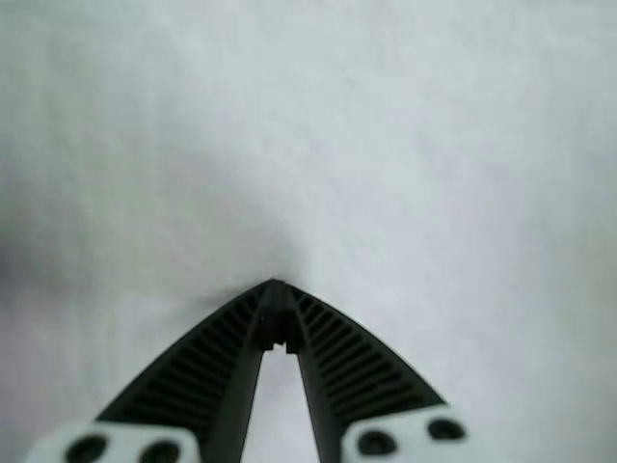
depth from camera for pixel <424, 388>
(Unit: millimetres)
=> Approximately 87 mm.
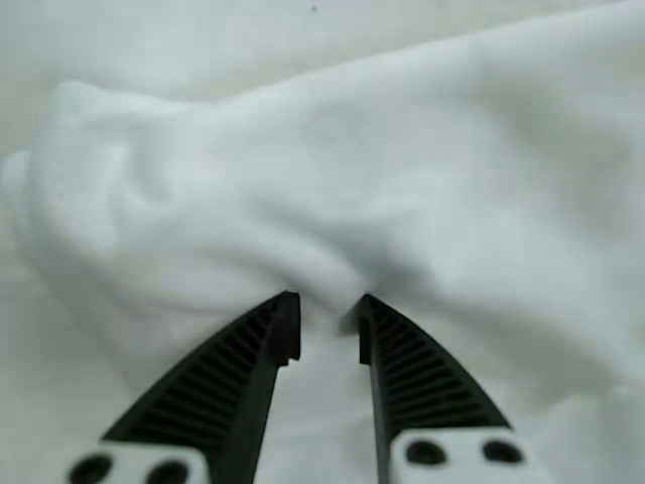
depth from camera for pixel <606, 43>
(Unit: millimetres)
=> Approximately 113 mm.
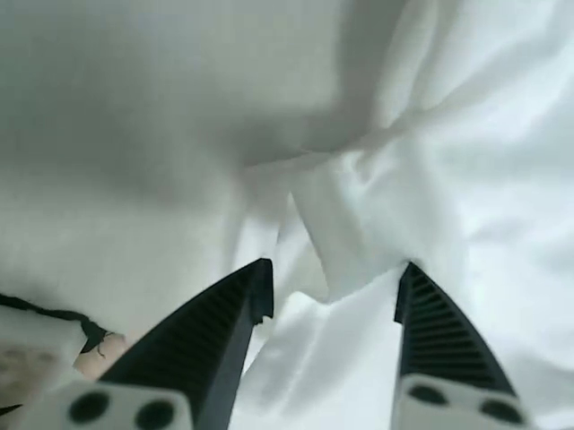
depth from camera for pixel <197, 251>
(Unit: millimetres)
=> Approximately 144 mm.
